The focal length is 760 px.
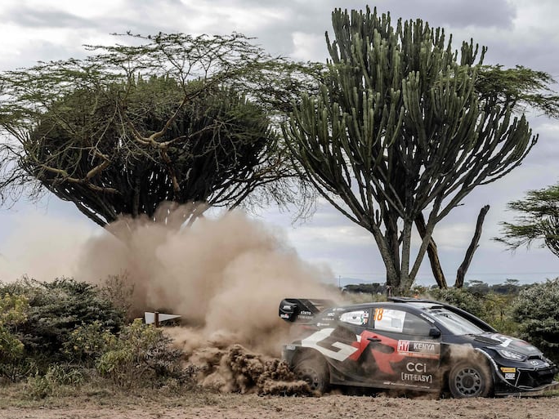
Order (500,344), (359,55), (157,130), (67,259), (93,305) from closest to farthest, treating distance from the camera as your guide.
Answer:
(500,344), (93,305), (359,55), (157,130), (67,259)

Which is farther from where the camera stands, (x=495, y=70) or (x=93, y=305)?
(x=495, y=70)

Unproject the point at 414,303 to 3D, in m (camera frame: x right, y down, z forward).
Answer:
(2.09, 1.45, 11.73)

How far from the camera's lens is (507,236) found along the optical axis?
40.0 meters

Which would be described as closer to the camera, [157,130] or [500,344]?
[500,344]

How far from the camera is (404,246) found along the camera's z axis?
23131mm

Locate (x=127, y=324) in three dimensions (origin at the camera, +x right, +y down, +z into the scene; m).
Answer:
(-3.66, 2.77, 18.17)

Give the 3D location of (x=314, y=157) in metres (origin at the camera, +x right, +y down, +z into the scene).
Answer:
(1.01, -1.52, 22.04)

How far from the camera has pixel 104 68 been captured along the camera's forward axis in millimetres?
24495

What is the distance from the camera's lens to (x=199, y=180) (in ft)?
89.8

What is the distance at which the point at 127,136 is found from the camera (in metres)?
23.6

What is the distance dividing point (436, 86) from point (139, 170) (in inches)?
426

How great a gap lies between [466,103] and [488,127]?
1190 mm

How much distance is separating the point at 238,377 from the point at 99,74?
15.4 metres

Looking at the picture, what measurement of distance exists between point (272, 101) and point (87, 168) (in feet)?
23.7

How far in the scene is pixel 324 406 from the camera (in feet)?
33.5

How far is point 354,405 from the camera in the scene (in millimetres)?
10173

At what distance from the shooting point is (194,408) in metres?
10.4

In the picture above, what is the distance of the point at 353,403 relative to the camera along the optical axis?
405 inches

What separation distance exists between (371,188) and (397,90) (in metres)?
3.01

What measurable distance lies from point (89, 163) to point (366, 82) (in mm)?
11289

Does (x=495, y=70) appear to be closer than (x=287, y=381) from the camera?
No

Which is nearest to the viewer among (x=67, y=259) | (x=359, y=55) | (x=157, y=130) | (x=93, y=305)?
(x=93, y=305)
